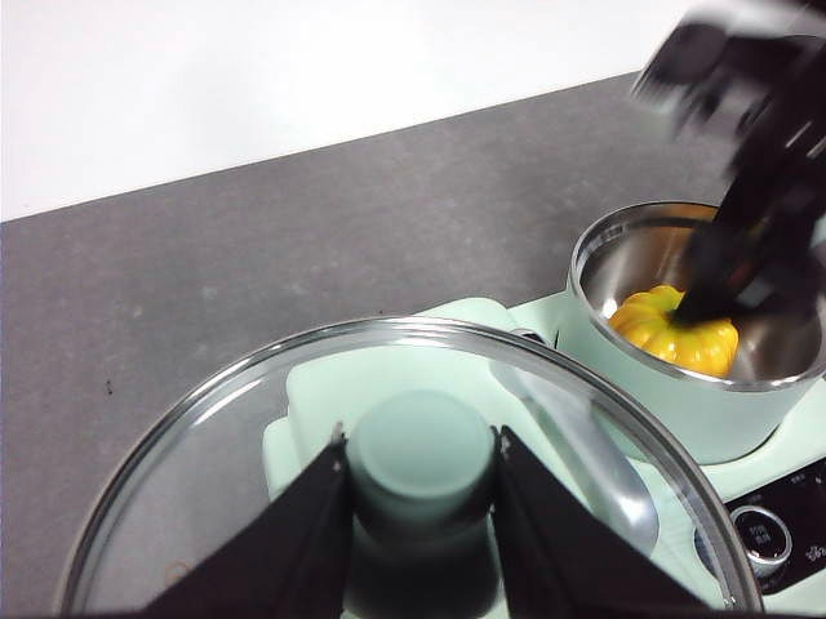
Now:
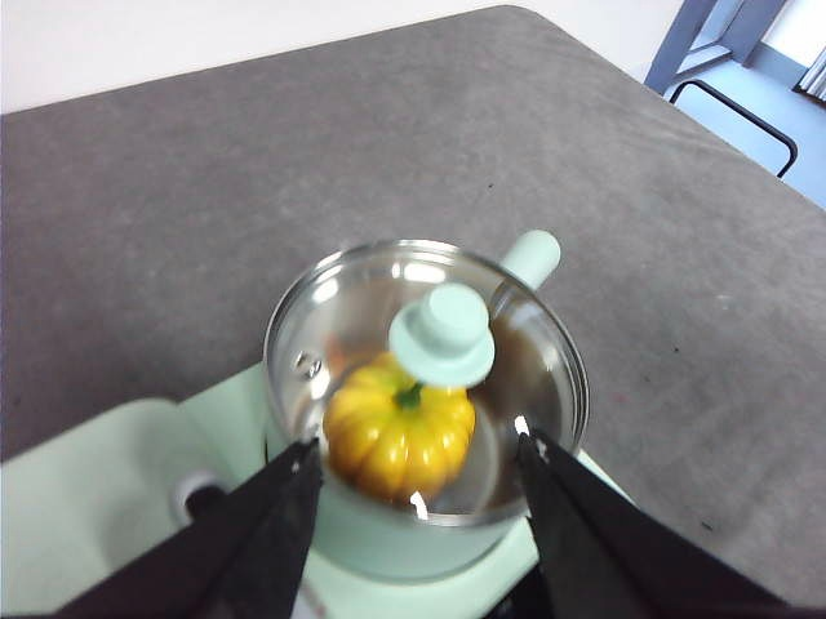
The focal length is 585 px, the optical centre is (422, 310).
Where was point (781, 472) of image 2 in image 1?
out of view
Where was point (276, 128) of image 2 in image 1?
[566, 142]
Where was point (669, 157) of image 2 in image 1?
out of view
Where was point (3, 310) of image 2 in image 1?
[373, 255]
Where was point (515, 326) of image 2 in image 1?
hidden
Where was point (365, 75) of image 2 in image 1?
[647, 100]
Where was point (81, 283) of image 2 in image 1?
[422, 243]
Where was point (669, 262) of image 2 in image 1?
out of view
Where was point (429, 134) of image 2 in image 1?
[705, 146]
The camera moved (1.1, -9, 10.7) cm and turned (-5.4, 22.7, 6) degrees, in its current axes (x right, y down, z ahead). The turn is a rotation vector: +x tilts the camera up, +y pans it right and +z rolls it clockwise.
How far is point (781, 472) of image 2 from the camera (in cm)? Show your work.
Same point in image 1: out of view, so can't triangulate
Depth by eye ≈ 46.9 cm
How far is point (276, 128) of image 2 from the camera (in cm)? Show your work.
Same point in image 1: (566, 142)
Lens distortion: small
With the camera's turn undone = (566, 142) rotated by (5.4, -22.7, -6) degrees = (310, 80)
Disparity in y = 80 − 128 = -48 px
Pixels from centre = 80 − 310 = -230 px
Depth = (focal length × move down − pixels from centre × move ahead) ÷ disparity = (585 × (-9) − (-230) × 10.7) ÷ (-48) = (-5265 − (-2461)) ÷ (-48) = -2804 ÷ (-48) = 58.4 cm
